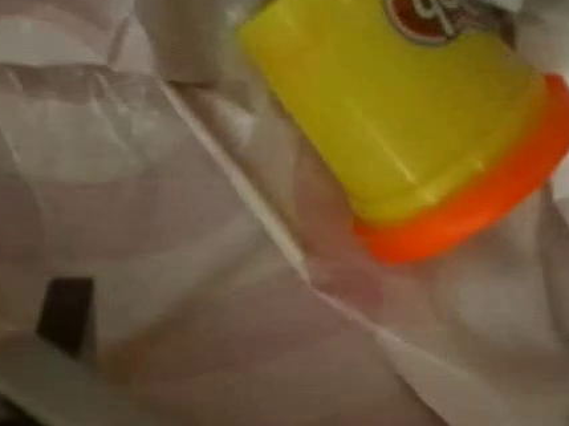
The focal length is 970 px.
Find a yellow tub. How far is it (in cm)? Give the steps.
Position in the image: (403, 78)
Edges: (323, 164), (486, 23)
Size in pixels = √((486 - 323)² + (164 - 23)²) = 216 px
Physical size ≈ 4.0 cm
Distance from the camera = focal length × physical size / size in pixels = 970 × 4.0 / 216 = 18.0 cm
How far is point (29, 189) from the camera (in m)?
0.228
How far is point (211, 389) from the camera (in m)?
0.258
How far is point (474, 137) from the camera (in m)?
0.176
